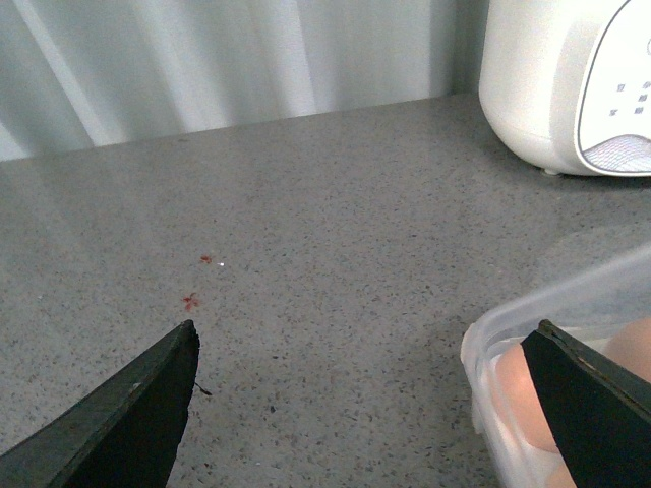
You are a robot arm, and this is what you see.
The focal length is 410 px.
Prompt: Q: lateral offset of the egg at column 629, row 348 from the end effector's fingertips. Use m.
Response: right 0.109

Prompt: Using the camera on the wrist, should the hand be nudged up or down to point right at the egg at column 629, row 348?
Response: down

